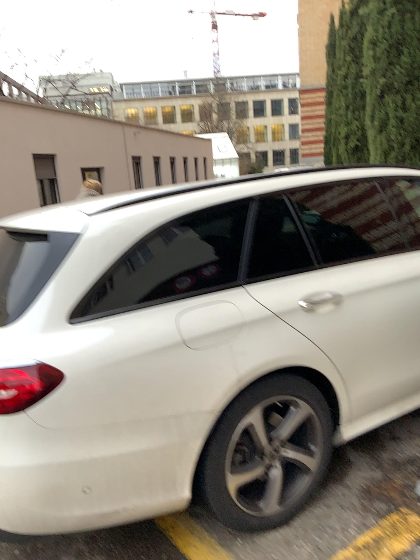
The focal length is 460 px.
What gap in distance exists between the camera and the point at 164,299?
175cm

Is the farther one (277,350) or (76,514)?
(277,350)

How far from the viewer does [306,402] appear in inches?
77.2

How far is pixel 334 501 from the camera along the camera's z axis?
6.74ft

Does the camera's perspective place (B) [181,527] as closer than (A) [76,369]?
No

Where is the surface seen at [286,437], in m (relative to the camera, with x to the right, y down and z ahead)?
(0.33, 0.69, 1.96)

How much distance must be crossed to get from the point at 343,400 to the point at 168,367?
2.93 ft

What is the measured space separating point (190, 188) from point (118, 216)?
1.11ft

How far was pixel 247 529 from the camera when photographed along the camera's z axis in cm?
189

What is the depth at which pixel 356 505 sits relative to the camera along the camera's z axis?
202cm

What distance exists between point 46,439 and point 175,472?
0.48m

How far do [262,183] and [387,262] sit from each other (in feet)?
2.35

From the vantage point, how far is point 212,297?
1803 millimetres

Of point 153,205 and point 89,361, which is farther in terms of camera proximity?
point 153,205

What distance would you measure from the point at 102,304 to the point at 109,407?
1.18 ft

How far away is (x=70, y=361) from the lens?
1.52 meters

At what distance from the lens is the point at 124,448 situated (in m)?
1.57

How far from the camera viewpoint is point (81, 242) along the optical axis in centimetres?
171

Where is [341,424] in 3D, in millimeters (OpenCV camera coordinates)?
(601, 684, 2111)

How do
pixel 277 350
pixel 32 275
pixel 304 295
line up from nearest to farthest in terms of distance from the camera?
pixel 32 275 → pixel 277 350 → pixel 304 295

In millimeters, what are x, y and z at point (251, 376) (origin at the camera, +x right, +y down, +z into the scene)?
(162, 390, 1769)

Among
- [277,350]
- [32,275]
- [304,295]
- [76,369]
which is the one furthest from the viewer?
[304,295]

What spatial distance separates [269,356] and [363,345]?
530mm
